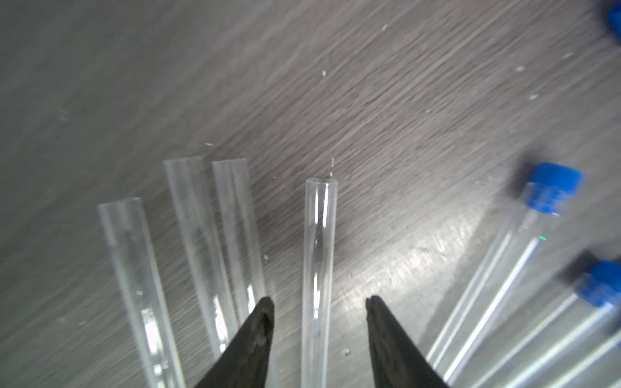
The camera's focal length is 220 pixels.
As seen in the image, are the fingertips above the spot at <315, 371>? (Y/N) Y.
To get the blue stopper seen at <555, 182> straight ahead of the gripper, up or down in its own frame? Go up.
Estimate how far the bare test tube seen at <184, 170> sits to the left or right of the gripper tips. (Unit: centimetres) I'd say 6.7 centimetres left.
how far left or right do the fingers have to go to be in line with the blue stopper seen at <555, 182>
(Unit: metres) Estimate: 0.109 metres right.
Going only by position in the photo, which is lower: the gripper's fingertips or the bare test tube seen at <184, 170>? The gripper's fingertips are lower in the photo.
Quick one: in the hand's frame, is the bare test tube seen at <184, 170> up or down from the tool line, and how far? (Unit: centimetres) It's 4.5 centimetres up in the gripper's frame.
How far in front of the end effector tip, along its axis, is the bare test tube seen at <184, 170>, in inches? Estimated 1.7 inches.
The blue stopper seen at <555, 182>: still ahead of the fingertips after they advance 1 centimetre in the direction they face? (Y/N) Y
